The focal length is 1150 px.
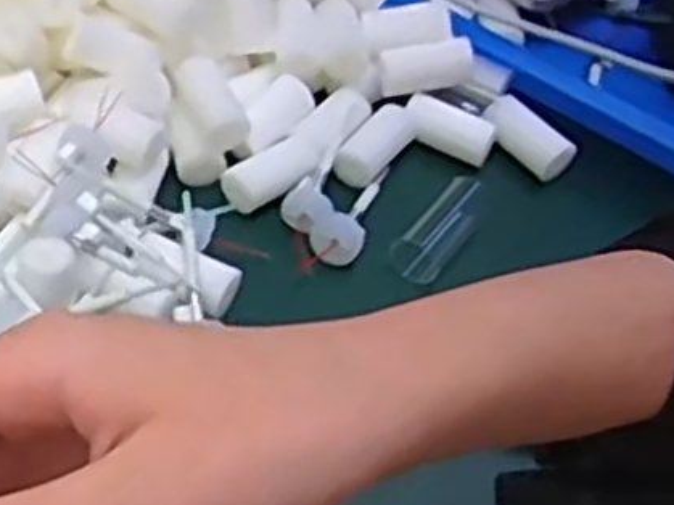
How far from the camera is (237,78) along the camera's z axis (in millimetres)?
522

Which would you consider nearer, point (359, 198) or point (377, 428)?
point (377, 428)

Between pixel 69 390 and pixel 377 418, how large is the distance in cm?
6.6

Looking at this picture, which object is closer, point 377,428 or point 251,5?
point 377,428

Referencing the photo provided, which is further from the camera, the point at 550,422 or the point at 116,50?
the point at 116,50

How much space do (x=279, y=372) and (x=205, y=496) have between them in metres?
0.031

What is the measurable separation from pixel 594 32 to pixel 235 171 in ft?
0.749

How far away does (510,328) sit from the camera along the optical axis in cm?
27.4

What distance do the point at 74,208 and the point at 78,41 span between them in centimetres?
9.2

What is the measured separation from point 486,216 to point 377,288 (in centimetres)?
6.4

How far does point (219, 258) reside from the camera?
45.8 centimetres

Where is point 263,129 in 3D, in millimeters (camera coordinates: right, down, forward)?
(-32, -54, 503)

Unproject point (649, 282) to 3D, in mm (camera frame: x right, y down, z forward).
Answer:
(79, 8, 303)

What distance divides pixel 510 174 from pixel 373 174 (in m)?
0.065

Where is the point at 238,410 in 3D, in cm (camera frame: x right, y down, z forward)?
(-2.0, 3.3, 23.8)

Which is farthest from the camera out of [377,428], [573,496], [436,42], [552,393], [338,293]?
[436,42]

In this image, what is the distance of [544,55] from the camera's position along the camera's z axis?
539 mm

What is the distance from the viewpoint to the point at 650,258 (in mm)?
309

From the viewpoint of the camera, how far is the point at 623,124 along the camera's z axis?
522 mm

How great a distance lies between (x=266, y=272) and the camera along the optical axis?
18.37 inches

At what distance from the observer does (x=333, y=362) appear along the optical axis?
0.827ft

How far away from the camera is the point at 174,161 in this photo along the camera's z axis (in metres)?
0.490

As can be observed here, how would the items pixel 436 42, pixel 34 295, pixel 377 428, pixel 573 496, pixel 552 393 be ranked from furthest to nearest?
pixel 436 42 → pixel 34 295 → pixel 573 496 → pixel 552 393 → pixel 377 428
